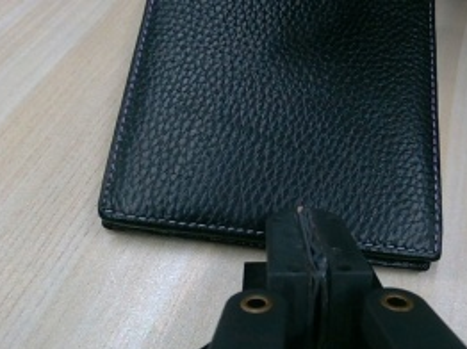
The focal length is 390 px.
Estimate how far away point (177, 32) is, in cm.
13.6
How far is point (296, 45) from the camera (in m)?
0.137
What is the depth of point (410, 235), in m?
0.113
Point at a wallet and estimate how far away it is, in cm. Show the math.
Location: (277, 113)
Endpoints: (114, 134), (437, 134)
Span in pixels = 437 − 114 = 323 px
True span ≈ 10.4 cm
Distance = focal length × true span ÷ span in pixels = 390 × 10.4 ÷ 323 = 12.6 cm
